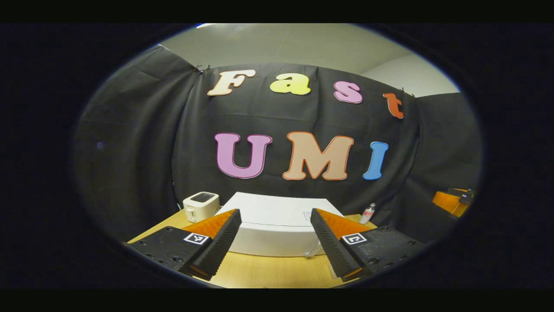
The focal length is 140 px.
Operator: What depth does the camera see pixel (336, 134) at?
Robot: 0.665 meters
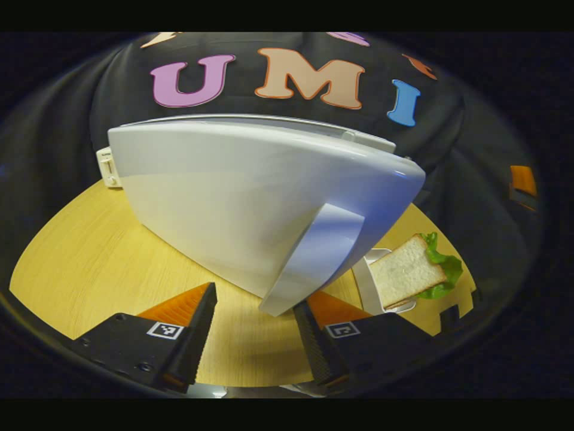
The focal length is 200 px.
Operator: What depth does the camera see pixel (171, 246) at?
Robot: 0.269 meters
